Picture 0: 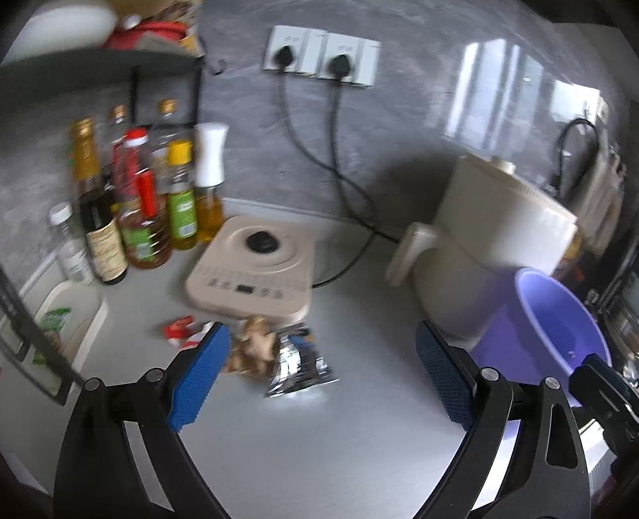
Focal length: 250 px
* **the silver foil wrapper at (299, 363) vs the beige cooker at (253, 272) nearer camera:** The silver foil wrapper.
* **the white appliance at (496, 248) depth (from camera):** 25 centimetres.
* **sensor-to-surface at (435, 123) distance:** 36 centimetres.
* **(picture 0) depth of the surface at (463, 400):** 6 centimetres.
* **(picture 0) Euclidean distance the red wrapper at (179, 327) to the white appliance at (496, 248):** 39 centimetres.
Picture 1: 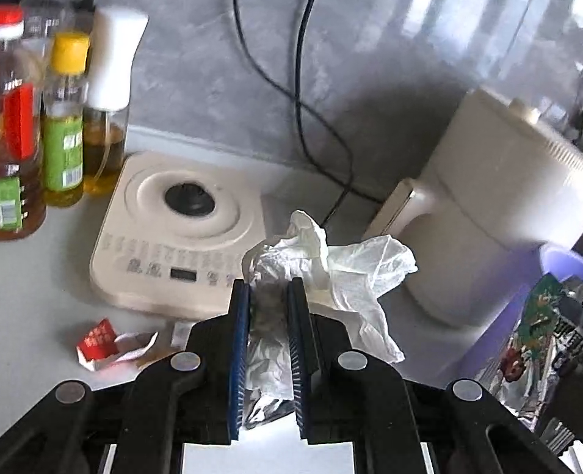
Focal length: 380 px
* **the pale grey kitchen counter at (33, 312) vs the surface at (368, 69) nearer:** The pale grey kitchen counter at (33, 312).
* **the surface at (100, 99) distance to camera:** 32 centimetres.
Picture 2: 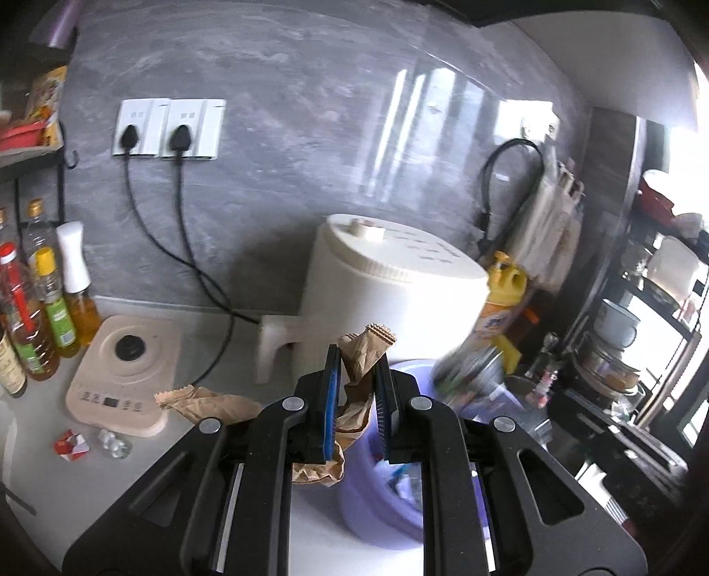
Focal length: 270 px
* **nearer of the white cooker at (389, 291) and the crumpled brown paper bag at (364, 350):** The crumpled brown paper bag.
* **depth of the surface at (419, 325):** 26 centimetres.
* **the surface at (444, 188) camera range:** 45 centimetres.
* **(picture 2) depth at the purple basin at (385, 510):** 13 centimetres.
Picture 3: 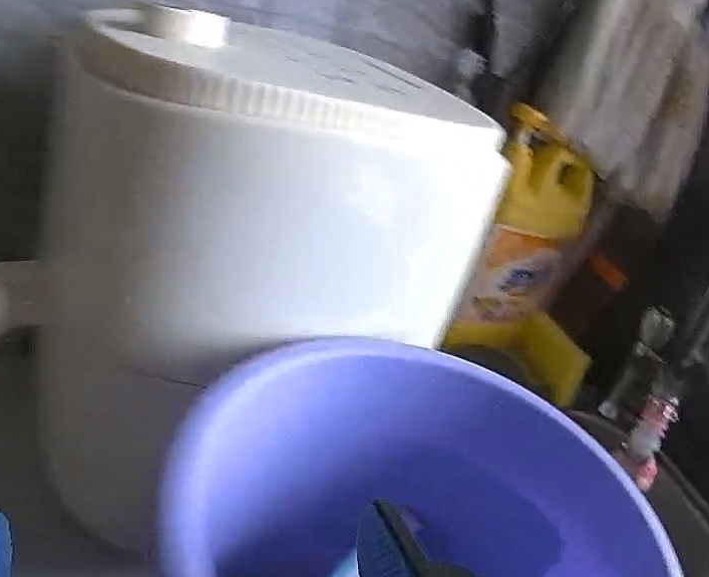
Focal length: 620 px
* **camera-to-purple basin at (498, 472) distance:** 27 centimetres.
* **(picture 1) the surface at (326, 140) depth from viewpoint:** 49 centimetres.
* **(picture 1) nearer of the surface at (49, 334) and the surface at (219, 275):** The surface at (49, 334).
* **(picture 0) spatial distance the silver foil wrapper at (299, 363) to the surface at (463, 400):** 20 centimetres.
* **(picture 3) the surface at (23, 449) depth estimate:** 33 centimetres.
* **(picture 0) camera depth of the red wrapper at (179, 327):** 25 centimetres.
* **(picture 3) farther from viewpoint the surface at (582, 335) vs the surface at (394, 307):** The surface at (582, 335).
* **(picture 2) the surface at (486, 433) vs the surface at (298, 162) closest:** The surface at (486, 433).
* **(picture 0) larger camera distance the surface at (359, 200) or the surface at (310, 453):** The surface at (359, 200).
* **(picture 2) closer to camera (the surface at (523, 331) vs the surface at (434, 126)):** The surface at (434, 126).
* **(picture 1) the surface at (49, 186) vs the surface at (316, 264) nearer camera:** The surface at (316, 264).
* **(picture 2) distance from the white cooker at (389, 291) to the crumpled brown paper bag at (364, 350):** 13 centimetres.
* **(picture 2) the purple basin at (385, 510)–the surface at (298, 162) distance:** 41 centimetres.
